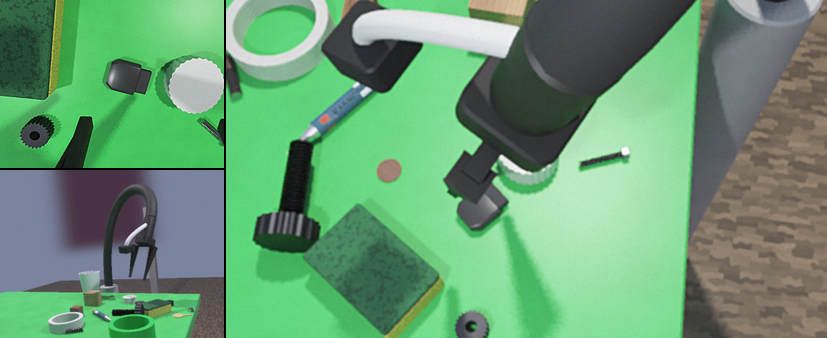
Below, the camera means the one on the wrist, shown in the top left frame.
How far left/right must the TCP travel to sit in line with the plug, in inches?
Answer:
Left 0.7 inches.
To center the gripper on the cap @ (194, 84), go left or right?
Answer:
Right.
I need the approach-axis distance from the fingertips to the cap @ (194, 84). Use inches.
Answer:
2.7 inches.
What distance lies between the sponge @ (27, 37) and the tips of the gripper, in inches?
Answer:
4.5 inches.
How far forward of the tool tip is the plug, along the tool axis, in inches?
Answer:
2.9 inches.
